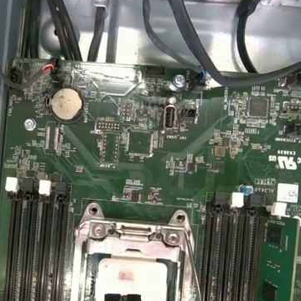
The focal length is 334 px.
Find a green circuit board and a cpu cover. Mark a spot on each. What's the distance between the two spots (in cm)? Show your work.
Green circuit board: pixel (214, 152), depth ~ 21.0 cm
Cpu cover: pixel (133, 236), depth ~ 20.8 cm
Difference across the image ~ 7.4 cm
Depth difference = 21.0 - 20.8 = 0.2 cm
Distance = sqrt(difference across the image**2 + depth difference**2) = sqrt(7.4**2 + 0.2**2) = 7.4 cm
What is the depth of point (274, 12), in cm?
22.5
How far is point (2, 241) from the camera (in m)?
0.218
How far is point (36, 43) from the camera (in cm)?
23.4
